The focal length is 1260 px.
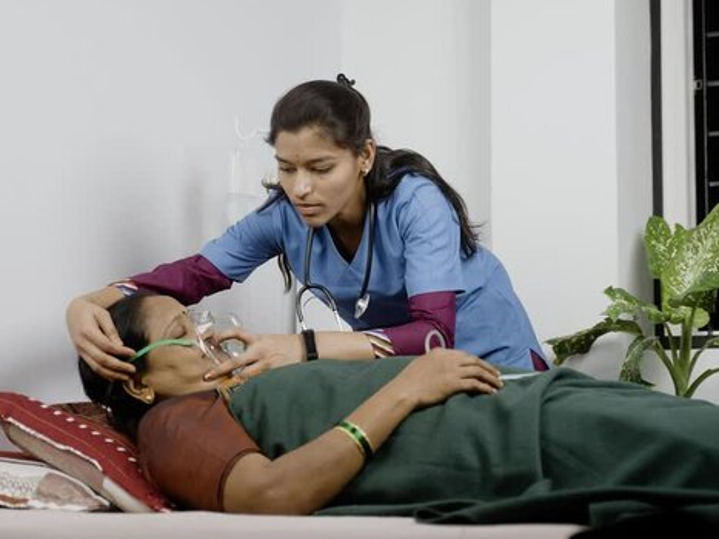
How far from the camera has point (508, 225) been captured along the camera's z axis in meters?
3.62

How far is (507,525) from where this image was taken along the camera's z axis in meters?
1.51

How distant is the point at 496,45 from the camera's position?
368 centimetres

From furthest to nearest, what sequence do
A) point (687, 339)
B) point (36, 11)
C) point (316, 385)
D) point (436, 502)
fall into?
1. point (687, 339)
2. point (36, 11)
3. point (316, 385)
4. point (436, 502)

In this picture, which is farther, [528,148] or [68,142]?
[528,148]

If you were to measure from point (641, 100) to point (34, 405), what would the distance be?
2.30m

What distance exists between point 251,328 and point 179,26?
0.80m

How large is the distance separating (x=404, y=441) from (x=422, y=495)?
0.28ft

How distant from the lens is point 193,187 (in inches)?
123

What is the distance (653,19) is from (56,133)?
1996 mm

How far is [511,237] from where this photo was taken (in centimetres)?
361

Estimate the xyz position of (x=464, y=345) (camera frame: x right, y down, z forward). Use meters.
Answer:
(0.23, 0.16, 2.73)

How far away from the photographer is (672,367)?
3401mm

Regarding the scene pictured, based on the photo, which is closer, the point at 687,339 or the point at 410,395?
the point at 410,395

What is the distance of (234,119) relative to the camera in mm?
3320

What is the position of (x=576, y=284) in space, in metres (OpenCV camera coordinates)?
(0.61, 0.04, 3.54)

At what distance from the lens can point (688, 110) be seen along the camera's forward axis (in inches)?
151

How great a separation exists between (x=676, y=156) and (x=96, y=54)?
72.7 inches

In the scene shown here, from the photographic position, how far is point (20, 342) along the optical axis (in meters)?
2.55

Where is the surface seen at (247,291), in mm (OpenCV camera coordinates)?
(-294, 58, 3310)

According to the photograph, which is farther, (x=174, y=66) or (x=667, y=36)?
(x=667, y=36)

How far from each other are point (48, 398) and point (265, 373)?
76 centimetres

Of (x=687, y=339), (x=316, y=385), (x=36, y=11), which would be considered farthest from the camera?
(x=687, y=339)
